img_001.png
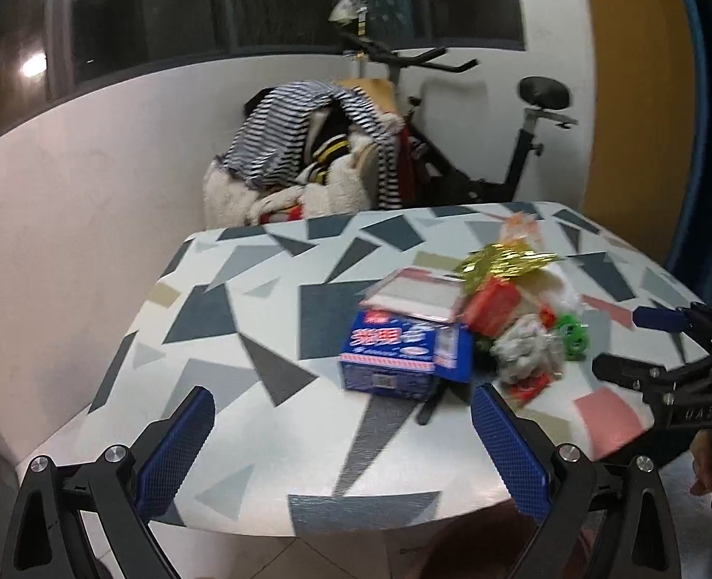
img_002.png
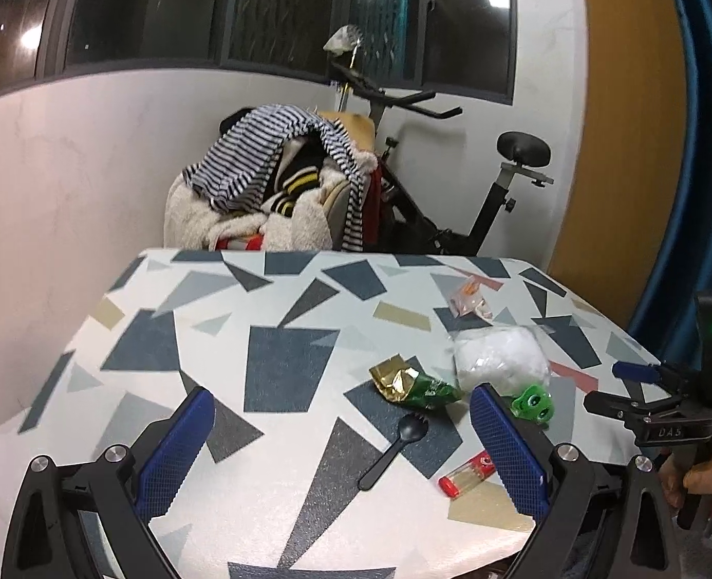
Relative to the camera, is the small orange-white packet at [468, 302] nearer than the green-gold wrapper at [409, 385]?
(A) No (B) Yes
A
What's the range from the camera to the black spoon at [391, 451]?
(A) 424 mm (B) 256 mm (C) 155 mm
B
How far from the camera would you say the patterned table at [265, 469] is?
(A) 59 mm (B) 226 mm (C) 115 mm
B
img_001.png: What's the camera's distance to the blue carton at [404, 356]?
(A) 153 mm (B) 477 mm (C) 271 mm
C
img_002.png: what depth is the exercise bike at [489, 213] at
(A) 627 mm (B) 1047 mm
B
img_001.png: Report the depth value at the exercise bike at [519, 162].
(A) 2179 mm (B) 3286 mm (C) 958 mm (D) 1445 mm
C
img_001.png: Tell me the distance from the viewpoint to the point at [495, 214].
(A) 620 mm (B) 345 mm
A
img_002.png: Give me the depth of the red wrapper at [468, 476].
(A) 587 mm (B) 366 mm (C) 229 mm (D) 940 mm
C
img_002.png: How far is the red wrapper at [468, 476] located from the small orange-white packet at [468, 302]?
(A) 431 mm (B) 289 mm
B
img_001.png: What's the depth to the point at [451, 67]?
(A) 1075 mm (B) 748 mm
A
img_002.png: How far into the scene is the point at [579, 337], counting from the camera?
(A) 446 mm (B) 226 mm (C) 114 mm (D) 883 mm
A
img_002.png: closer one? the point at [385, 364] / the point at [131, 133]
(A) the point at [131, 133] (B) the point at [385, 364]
B
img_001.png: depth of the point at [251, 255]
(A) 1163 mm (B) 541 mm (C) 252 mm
B
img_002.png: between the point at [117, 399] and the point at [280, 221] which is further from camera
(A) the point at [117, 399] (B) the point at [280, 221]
B
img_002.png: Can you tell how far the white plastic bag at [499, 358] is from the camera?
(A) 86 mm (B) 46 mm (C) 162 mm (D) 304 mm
D
